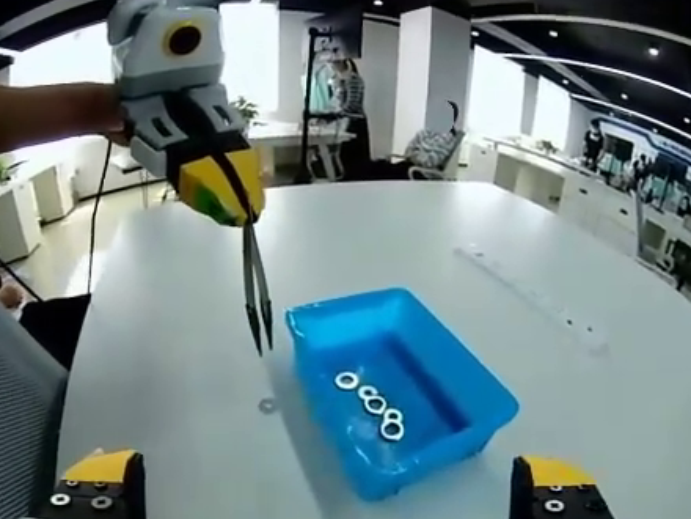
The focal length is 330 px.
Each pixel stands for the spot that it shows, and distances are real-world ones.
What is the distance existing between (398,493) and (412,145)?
250.0cm

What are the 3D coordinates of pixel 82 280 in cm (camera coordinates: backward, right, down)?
(-173.3, -177.2, 6.8)

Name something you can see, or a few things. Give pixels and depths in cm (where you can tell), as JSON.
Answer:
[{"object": "tweezers", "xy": [255, 288]}, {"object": "container", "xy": [456, 400], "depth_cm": 24.6}]

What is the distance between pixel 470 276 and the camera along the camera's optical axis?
470 mm

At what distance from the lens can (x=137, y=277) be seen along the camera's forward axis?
412mm

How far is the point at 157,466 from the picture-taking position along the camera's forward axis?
0.579 ft

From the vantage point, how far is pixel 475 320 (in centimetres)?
37.1

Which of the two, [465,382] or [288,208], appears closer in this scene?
[465,382]

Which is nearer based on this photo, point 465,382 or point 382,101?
point 465,382

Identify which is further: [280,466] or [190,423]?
[190,423]

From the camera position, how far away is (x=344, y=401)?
25.2cm

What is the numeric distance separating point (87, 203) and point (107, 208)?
71.8 centimetres

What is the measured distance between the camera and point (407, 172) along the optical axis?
2.360m

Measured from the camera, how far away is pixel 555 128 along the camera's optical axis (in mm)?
4907

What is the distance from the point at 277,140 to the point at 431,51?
8.829 feet

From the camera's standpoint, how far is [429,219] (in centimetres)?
68.8

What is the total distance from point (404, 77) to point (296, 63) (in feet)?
4.680

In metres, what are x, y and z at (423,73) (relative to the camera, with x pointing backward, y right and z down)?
(-3.704, 0.993, -2.416)
